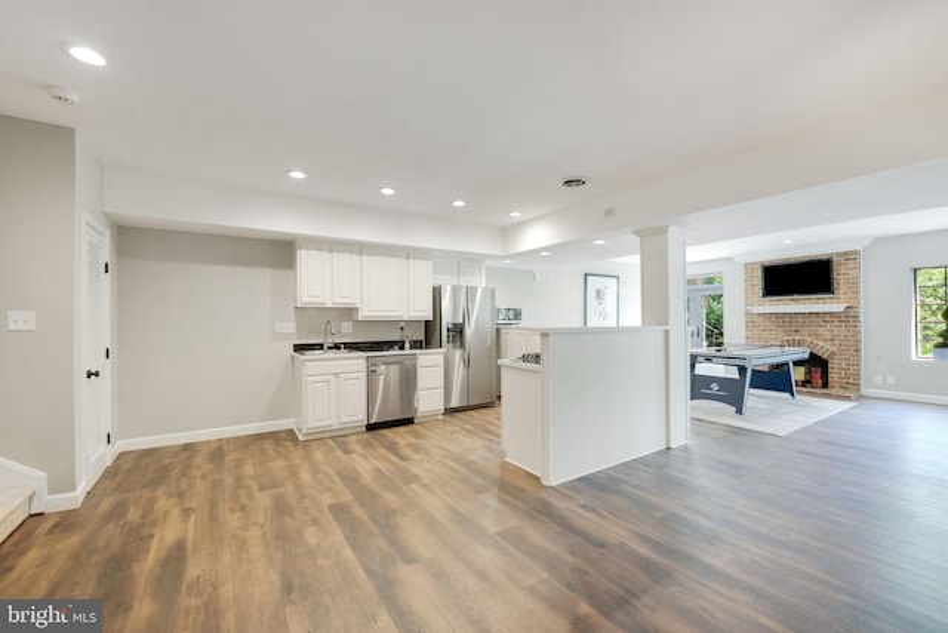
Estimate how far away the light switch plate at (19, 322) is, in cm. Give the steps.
Endpoints: (7, 321), (36, 321)
Actual size: about 19.0 cm
Apparent size = 36 - 7 = 29 px
Focal length: about 400 px
Distance from the camera = focal length * actual size / apparent size = 400 * 19.0 / 29 = 262.1 cm
